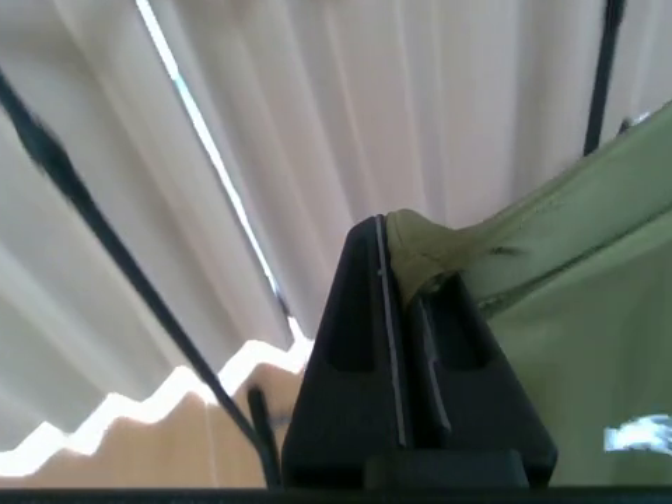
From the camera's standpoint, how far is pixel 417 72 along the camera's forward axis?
32.41 inches

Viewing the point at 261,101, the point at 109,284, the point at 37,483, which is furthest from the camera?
the point at 37,483

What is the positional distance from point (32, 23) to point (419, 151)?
654 mm

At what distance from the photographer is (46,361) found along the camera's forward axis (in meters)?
1.03

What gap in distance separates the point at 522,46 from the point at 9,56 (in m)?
0.82

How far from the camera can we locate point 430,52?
2.697ft

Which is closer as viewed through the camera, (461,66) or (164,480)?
(461,66)

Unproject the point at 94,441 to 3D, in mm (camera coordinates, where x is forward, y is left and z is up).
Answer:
(1160, 603, -473)

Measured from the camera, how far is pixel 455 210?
1.09 metres

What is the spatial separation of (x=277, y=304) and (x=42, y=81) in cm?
61.7

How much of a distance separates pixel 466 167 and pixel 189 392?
34.60 inches

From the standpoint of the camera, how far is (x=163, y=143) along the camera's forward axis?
0.79m

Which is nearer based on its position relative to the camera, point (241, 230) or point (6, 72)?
point (6, 72)

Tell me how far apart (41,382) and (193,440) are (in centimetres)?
36.1

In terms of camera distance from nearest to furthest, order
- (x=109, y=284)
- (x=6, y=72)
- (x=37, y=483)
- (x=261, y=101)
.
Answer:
(x=6, y=72), (x=261, y=101), (x=109, y=284), (x=37, y=483)

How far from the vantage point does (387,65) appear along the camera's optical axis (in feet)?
2.62

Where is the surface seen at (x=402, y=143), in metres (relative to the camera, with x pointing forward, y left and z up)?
(0.903, -0.129, 0.214)

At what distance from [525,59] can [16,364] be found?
1214 millimetres

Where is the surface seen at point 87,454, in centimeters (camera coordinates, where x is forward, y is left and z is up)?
(113.8, 60.8, -49.5)

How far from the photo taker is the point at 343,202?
950 millimetres

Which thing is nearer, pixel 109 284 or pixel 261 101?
pixel 261 101

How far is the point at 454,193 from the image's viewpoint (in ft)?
3.46

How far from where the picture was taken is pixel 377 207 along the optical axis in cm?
101.1
